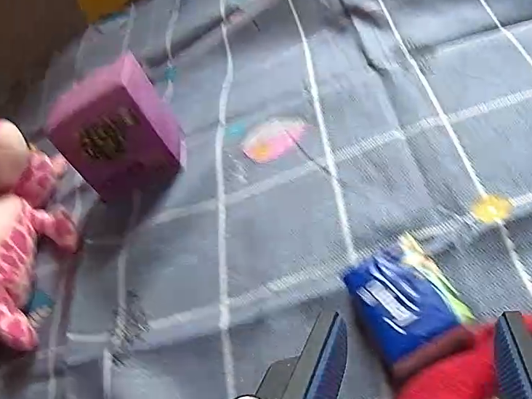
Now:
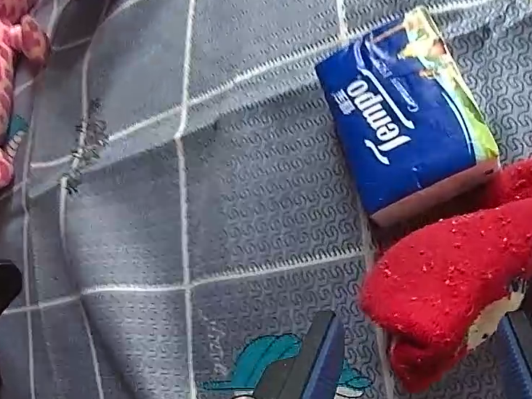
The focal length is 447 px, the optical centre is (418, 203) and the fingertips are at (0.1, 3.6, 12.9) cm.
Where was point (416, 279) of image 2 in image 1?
[434, 393]
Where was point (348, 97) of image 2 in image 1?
[367, 291]
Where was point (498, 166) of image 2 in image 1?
[474, 329]
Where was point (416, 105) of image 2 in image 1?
[416, 294]
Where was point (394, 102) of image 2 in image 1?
[401, 293]
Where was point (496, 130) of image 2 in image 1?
[469, 307]
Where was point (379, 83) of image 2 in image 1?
[389, 282]
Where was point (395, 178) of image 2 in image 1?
[407, 341]
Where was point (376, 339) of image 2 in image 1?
out of view
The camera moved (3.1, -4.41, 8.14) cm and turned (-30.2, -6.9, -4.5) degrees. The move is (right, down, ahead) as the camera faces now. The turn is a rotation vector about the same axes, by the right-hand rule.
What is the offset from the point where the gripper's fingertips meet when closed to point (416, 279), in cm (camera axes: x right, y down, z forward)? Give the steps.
In image 1: (434, 393)
Lens distortion: too large to triangulate
Estimated depth ≈ 13.2 cm
Right of the camera = (x − centre x) × depth / focal length = (416 − 418) × 13.2 / 447 = -0.1 cm
Down from the camera = (y − centre y) × depth / focal length = (279 − 203) × 13.2 / 447 = 2.2 cm
Offset = (right, down, depth) − fingertips = (-0.1, 2.2, 13.2) − (0.1, 3.6, 12.9) = (-0.2, -1.4, 0.3) cm
Is that point where the fingertips would close? maybe
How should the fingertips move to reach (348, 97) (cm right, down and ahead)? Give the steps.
In image 1: (367, 291)
Lens distortion: small
Without the rotation = (367, 291) rotated by (30.2, 6.9, 4.5) degrees = (424, 46)
Shift in x = 424 − 348 = 76 px
Pixels from centre = 424 − 418 = 6 px
Depth = (focal length × move right − pixels from centre × move ahead) / shift = (447 × 3.1 − 6 × 8.14) / 76 = (1385.7 − 48.84) / 76 = 1336.86 / 76 = 17.6 cm
Right of the camera = (x − centre x) × depth / focal length = (348 − 418) × 17.6 / 447 = -2.8 cm
Down from the camera = (y − centre y) × depth / focal length = (97 − 203) × 17.6 / 447 = -4.2 cm
Offset = (right, down, depth) − fingertips = (-2.8, -4.2, 17.6) − (0.1, 3.6, 12.9) = (-2.9, -7.8, 4.7) cm
Is that point where the fingertips would close? no
